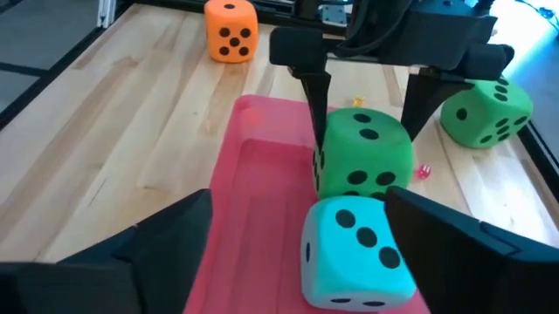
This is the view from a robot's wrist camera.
Annotating this image, I draw a line starting at the gripper and ending at the teal die at 355,276. Does it head left or right? right
If the image is cropped to the columns between its right edge and the bright green die at 486,113's center, is the teal die at 355,276's center inside the crop? no
If the teal die at 355,276 and the orange die at 231,21 swapped places, would the teal die at 355,276 end up closer to the camera than it is now? no
If the orange die at 231,21 should be pushed away from the bright green die at 486,113, do the fingers go on its left or right side in the camera image? right
Suppose a laser rangefinder on the camera measures both. Which reflection returns sooner, the teal die at 355,276 or the orange die at 231,21? the teal die
